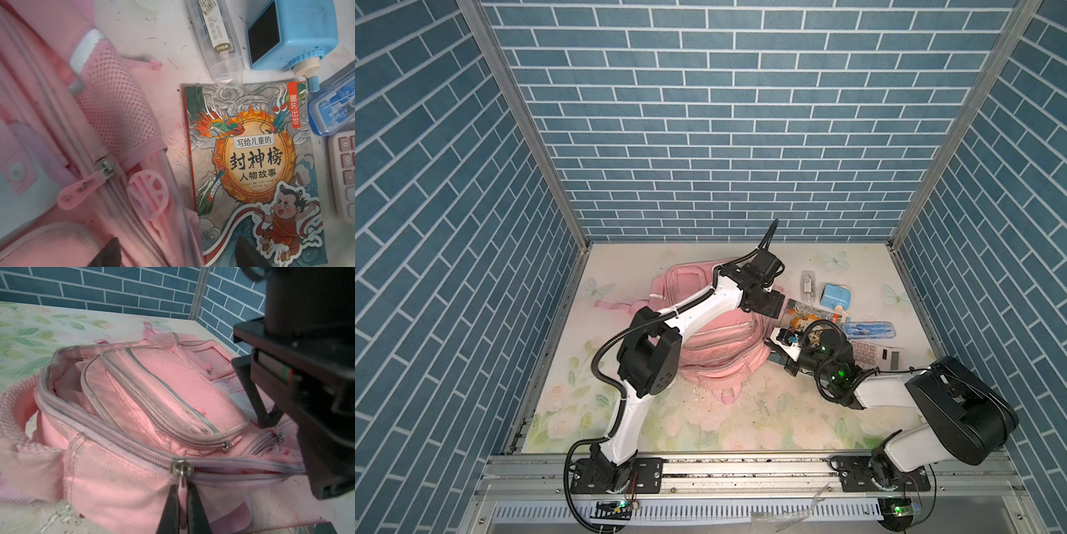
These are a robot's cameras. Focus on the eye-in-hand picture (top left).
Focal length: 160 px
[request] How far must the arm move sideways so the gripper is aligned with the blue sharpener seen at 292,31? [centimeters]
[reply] right 12.2 cm
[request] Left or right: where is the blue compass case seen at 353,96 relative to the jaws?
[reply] right
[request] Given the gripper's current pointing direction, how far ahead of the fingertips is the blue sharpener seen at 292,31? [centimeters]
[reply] 13.8 cm
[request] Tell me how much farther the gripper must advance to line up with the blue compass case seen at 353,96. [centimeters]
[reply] 17.6 cm
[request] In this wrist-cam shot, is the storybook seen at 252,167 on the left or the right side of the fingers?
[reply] right
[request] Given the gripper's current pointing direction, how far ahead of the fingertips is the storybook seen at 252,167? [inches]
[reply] 4.8 in
